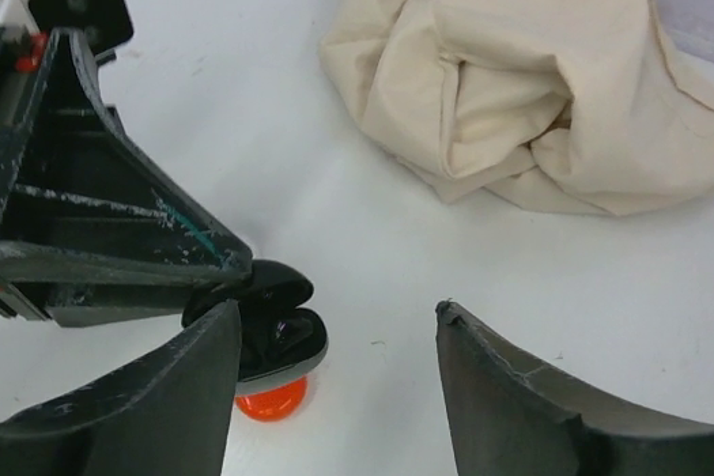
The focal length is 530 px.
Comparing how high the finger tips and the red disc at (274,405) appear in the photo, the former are higher.
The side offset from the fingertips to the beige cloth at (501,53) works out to 106 millimetres to the right.
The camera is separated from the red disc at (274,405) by 329 millimetres.
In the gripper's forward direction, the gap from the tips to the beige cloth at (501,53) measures 241 millimetres.
